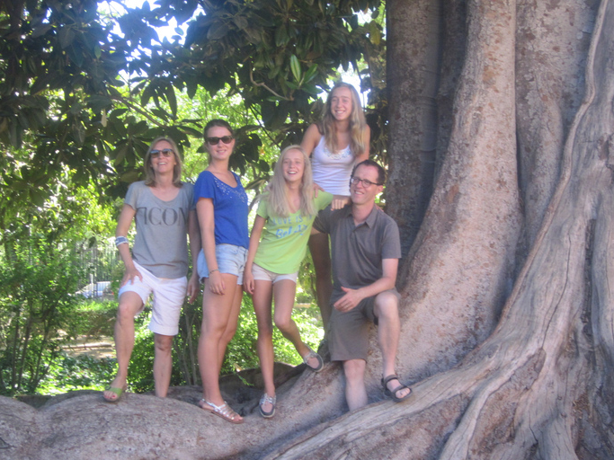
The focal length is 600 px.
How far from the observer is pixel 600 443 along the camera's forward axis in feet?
10.5

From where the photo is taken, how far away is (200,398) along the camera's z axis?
14.2ft

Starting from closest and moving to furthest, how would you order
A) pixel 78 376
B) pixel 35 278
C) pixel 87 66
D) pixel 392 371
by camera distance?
pixel 392 371, pixel 87 66, pixel 35 278, pixel 78 376

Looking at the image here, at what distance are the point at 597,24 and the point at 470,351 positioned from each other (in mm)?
2467

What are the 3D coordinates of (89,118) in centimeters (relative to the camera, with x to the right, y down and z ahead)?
(-210, -108, 572)

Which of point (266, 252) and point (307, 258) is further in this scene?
point (307, 258)

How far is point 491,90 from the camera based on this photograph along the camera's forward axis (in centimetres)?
418

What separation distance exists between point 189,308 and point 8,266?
2.23 m

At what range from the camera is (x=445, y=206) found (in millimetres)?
4007

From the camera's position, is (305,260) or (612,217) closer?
(612,217)

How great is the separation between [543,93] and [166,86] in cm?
288

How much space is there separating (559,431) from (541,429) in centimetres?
10

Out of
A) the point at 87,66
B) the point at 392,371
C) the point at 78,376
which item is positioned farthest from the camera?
the point at 78,376

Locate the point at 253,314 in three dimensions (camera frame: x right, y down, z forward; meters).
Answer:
(-0.70, 1.12, 7.86)

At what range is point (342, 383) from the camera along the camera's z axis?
3.74 m

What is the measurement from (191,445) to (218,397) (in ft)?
1.31

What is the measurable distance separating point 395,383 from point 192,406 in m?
1.22

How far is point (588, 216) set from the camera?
3.72m

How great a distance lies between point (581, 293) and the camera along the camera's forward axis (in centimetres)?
356

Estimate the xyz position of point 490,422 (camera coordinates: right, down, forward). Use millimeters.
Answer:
(978, 1030, 3223)

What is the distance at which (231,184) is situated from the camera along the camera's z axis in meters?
3.85

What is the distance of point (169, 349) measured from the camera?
386 centimetres

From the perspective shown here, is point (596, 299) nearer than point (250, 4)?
Yes
